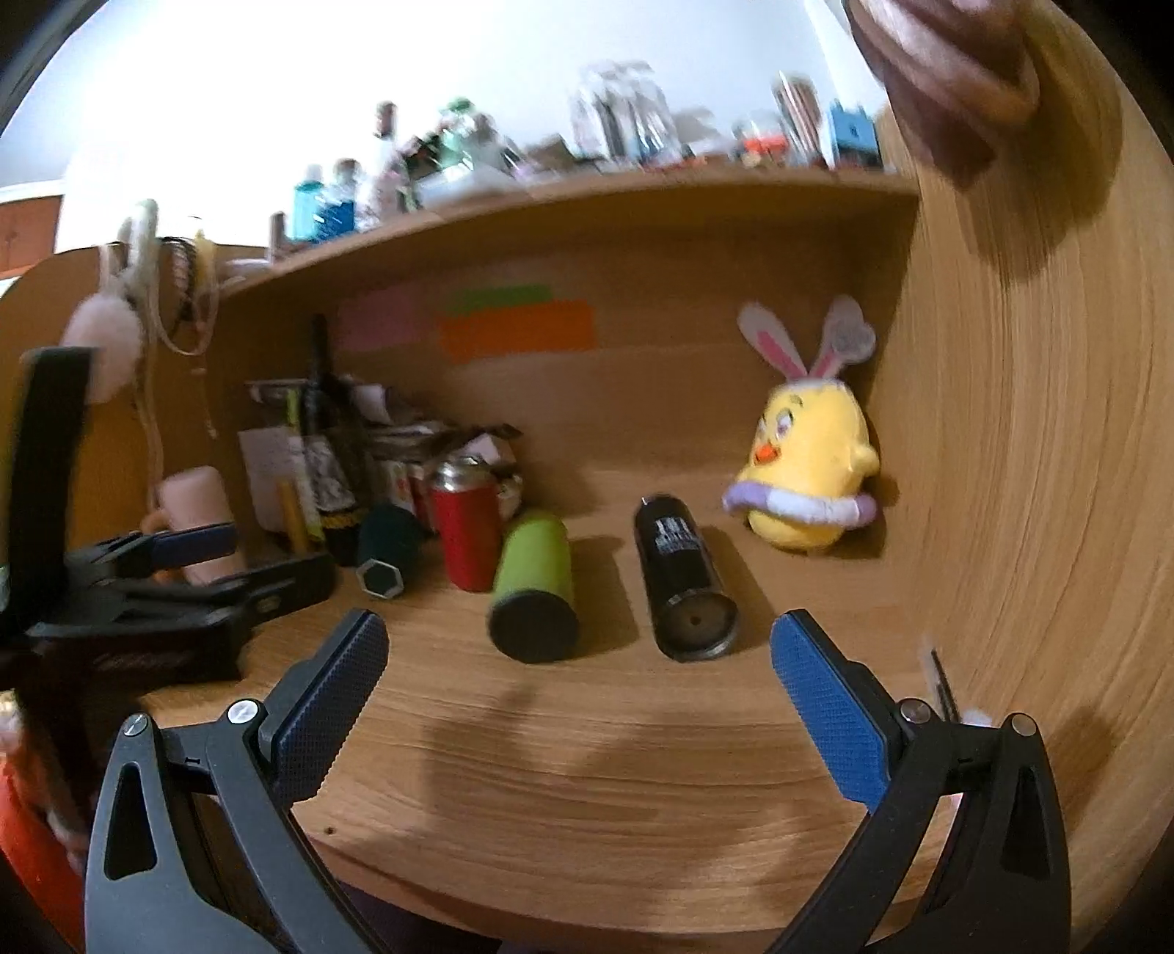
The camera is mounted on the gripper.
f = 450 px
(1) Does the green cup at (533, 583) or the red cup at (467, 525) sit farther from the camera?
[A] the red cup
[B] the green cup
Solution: A
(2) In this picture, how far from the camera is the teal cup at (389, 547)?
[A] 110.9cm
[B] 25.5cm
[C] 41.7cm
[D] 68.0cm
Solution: C
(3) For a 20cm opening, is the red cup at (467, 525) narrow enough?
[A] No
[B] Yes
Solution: B
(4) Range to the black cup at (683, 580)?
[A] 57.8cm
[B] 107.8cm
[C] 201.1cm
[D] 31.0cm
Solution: D
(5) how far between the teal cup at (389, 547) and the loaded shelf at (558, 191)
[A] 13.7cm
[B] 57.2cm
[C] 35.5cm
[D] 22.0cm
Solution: C
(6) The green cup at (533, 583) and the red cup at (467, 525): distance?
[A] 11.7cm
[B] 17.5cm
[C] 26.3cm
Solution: A
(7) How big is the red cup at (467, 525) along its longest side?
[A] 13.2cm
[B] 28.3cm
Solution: A
